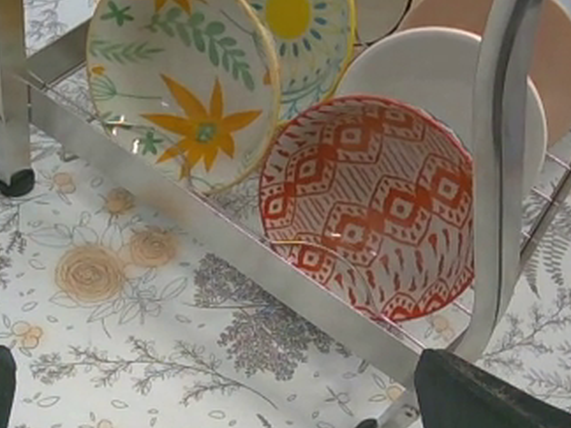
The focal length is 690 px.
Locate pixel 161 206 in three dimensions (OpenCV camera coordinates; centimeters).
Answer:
(-6.6, -0.3, 36.3)

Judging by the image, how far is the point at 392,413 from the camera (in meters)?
0.33

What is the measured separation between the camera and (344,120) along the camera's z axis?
0.35 metres

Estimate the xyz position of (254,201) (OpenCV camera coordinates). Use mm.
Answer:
(-21, -7, 451)

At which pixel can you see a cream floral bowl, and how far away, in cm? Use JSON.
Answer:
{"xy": [182, 73], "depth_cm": 40.5}

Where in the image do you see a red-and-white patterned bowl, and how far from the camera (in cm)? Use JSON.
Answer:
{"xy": [390, 208], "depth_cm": 37.7}

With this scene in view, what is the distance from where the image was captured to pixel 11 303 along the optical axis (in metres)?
0.36

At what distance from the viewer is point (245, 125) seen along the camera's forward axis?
1.272 feet

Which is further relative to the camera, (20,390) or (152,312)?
(152,312)

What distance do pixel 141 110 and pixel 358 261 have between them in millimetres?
154

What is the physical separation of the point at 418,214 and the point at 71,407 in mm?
203

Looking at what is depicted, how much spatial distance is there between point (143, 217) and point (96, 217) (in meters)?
0.03

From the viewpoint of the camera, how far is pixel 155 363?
1.199 feet

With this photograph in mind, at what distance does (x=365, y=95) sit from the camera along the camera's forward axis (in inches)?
12.81

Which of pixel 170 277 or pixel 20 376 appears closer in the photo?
pixel 20 376

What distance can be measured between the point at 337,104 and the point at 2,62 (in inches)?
6.47

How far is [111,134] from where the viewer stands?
0.40 m

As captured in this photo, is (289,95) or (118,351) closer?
(118,351)

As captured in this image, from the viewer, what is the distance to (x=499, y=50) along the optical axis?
198 mm
